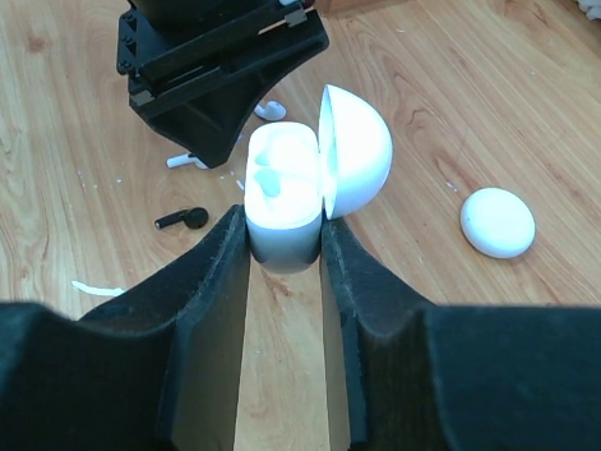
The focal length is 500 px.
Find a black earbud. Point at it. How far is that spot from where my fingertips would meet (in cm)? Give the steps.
Where the fingertips would meet: pixel (286, 220), depth ~ 14.9 cm
Black earbud: pixel (197, 216), depth ~ 30.8 cm
Ahead = object depth - fingertip depth = 30.8 - 14.9 = 15.9 cm
Right of the fingertips ~ -6.2 cm
Down from the fingertips ~ 1.9 cm
Total distance = sqrt(ahead**2 + right**2 + down**2) = sqrt(15.9**2 + (-6.2)**2 + 1.9**2) = 17.2 cm
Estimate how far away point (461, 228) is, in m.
0.34
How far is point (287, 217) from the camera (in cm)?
12.5
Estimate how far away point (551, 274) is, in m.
0.33
